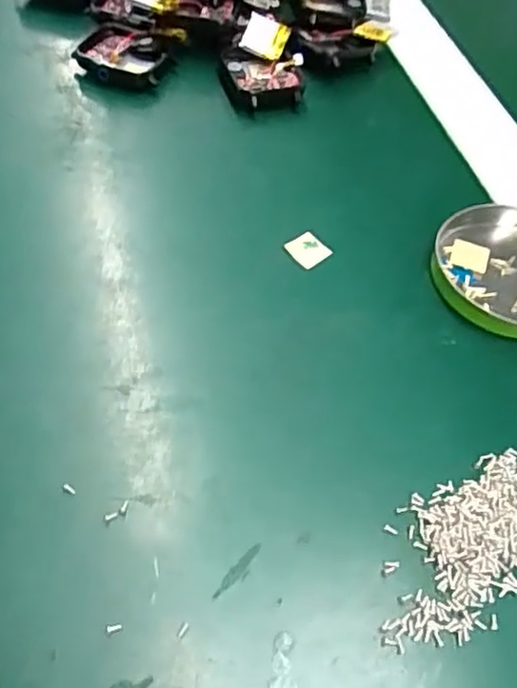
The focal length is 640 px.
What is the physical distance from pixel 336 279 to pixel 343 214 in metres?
0.038

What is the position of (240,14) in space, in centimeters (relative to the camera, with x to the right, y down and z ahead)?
(-1.0, -16.9, 34.3)

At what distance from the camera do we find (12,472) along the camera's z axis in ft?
0.663

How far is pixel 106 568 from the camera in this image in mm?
188

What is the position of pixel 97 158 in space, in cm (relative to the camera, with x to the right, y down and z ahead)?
(-7.5, -8.5, 29.8)

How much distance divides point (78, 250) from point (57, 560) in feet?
0.429

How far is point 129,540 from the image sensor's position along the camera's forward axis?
19.3 cm

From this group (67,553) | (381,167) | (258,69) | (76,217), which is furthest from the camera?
(258,69)

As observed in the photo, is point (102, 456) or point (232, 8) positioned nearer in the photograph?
point (102, 456)

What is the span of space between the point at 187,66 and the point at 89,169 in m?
0.090

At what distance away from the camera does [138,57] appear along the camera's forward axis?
335 mm

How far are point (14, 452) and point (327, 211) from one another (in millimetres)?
166

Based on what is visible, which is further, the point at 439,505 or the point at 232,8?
the point at 232,8

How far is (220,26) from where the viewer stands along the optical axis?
338mm

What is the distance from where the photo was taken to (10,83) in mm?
329

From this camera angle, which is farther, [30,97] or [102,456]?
[30,97]

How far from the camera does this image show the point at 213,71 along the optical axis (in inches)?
13.47

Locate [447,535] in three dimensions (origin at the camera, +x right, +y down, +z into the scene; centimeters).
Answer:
(5.9, 6.1, 20.2)

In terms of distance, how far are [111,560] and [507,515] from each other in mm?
127

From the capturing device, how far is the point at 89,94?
32.8 cm

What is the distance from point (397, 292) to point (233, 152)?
104 millimetres

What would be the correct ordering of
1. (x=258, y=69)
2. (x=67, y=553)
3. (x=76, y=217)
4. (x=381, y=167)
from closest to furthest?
(x=67, y=553)
(x=76, y=217)
(x=381, y=167)
(x=258, y=69)

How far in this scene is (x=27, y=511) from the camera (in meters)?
0.195
